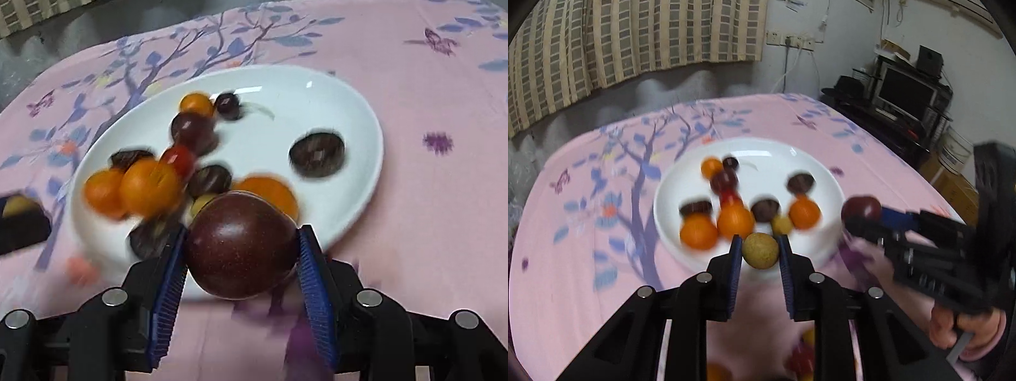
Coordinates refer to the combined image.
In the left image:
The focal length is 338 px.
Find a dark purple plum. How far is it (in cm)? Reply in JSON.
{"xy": [240, 252], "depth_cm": 10.2}
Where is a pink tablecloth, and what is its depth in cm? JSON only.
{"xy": [486, 160], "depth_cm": 20.7}
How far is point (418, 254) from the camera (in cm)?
17.6
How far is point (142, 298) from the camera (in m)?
0.077
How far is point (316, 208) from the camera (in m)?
0.220
